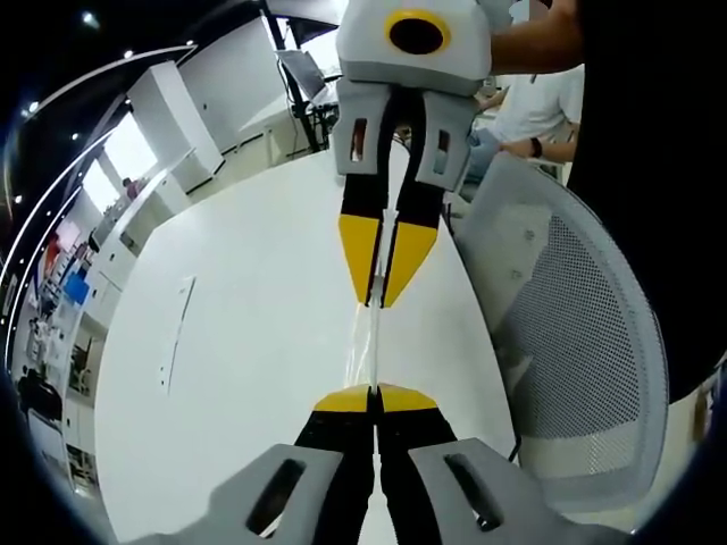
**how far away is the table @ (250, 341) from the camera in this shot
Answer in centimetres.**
About 34.3 cm

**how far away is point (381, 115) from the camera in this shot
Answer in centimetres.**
About 11.2 cm

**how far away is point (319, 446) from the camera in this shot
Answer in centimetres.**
About 6.2 cm

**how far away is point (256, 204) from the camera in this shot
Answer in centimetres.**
About 59.6 cm

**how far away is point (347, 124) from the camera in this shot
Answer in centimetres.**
About 11.4 cm

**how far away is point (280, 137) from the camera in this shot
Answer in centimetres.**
About 227.2 cm

